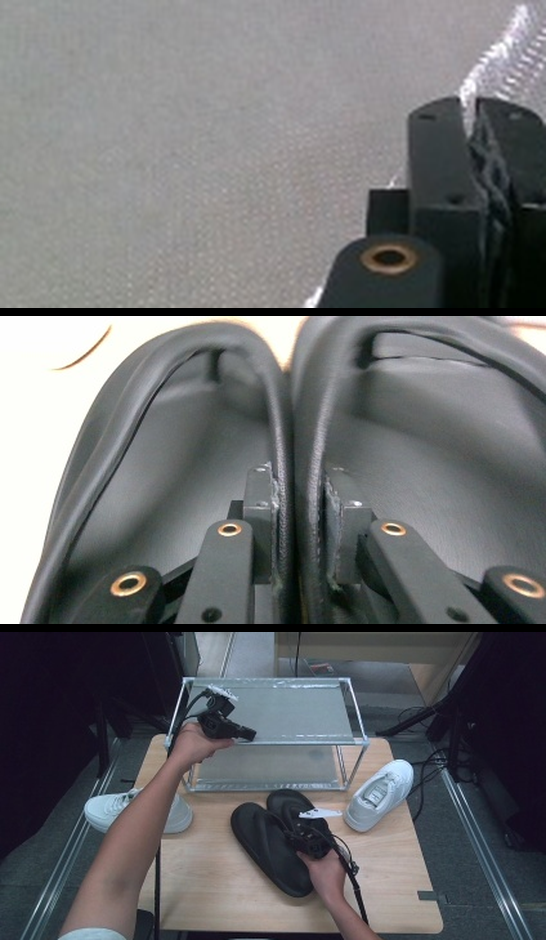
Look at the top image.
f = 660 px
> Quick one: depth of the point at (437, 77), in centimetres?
16.6 cm
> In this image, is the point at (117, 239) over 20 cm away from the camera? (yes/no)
no
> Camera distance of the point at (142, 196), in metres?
0.154 m
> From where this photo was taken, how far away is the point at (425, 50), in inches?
6.7 in
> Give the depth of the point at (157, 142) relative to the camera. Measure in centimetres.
16.0 cm
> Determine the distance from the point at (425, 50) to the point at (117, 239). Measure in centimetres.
8.7 cm
